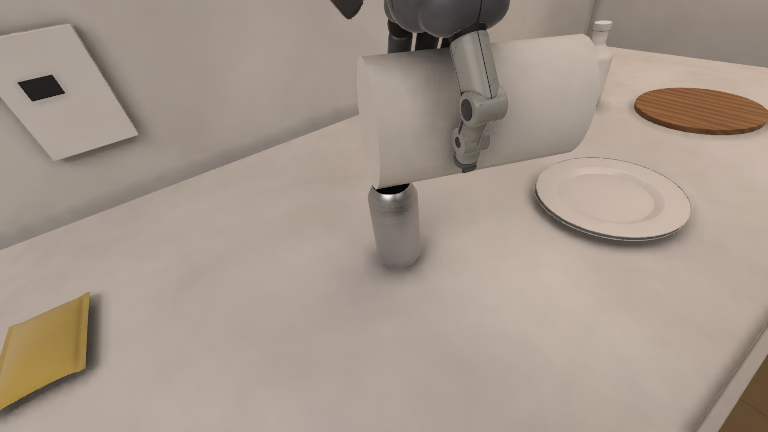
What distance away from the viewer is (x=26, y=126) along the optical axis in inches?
28.74

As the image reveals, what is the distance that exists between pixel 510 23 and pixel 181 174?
4.607 feet

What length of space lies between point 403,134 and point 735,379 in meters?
0.48

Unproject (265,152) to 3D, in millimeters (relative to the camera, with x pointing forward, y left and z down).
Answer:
(1011, 355, -190)

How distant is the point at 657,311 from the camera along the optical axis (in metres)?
0.48

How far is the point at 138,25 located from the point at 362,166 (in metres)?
0.60

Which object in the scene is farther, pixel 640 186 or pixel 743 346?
pixel 640 186

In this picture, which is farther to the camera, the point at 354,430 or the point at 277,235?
the point at 277,235

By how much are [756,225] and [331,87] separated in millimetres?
1071

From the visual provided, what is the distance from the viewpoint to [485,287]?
550 millimetres

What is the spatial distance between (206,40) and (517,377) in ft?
3.29

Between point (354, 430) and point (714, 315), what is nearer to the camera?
point (354, 430)

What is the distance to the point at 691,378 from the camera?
413 mm

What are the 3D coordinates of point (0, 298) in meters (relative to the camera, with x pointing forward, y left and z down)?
(0.655, 0.744, 0.160)

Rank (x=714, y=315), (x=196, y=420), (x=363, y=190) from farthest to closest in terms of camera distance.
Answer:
(x=363, y=190)
(x=714, y=315)
(x=196, y=420)

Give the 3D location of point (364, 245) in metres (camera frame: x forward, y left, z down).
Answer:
(0.657, 0.038, 0.057)

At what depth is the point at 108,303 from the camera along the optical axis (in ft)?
2.02

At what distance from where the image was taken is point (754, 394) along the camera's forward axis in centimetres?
117.8

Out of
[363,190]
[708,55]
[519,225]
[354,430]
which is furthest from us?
[708,55]

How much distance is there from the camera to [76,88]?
0.75 m

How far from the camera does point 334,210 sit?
2.472 ft

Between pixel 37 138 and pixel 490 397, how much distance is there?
1038mm

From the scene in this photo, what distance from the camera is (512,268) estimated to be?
574 mm
